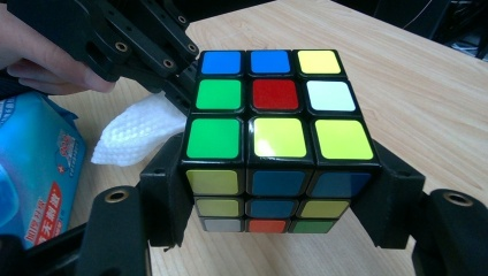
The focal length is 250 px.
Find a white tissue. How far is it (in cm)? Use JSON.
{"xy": [151, 120], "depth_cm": 14.2}
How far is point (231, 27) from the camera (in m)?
0.394
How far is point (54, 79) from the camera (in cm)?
15.0
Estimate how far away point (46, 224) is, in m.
0.150
